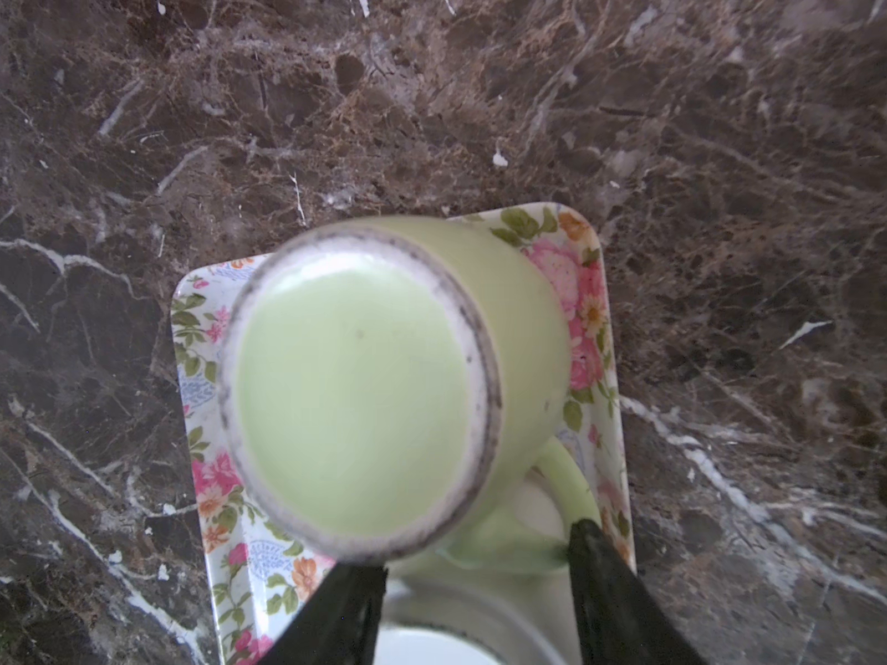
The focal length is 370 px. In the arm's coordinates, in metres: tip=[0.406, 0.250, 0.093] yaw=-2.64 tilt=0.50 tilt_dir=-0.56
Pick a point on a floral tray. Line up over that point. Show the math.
Floral tray: at (266, 573)
Spot straight below the gripper: (519, 441)
Error right in the picture: about -0.139 m
Error up in the picture: about -0.079 m
Picture right, in the arm's axes = (cos(yaw), sin(yaw)) = (cos(-2.64), sin(-2.64)) = (-0.877, -0.481)
Picture up, in the arm's axes = (-sin(yaw), cos(yaw)) = (0.481, -0.877)
Move = error right * picture right + error up * picture up = -0.139 * (-0.877, -0.481) + (-0.079) * (0.481, -0.877) = (0.084, 0.136) m
New position = tip + move = (0.406, 0.250) + (0.084, 0.136) = (0.490, 0.386) m
Length of the move = sqrt(0.084^2 + 0.136^2) = 0.160 m
Lined up already (within 0.02 m)? 0.160 >= 0.02, so no
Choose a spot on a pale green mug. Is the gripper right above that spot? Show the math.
Pale green mug: at (396, 363)
Spot straight below the gripper: (519, 441)
Error right in the picture: about -0.006 m
Error up in the picture: about 0.045 m
Picture right, in the arm's axes = (cos(yaw), sin(yaw)) = (cos(-2.64), sin(-2.64)) = (-0.877, -0.481)
Picture up, in the arm's axes = (-sin(yaw), cos(yaw)) = (0.481, -0.877)
Move = error right * picture right + error up * picture up = -0.006 * (-0.877, -0.481) + 0.045 * (0.481, -0.877) = (0.027, -0.037) m
New position = tip + move = (0.406, 0.250) + (0.027, -0.037) = (0.433, 0.213) m
Length of the move = sqrt(0.027^2 + (-0.037)^2) = 0.046 m
Lined up (within 0.02 m)? 0.046 >= 0.02, so no
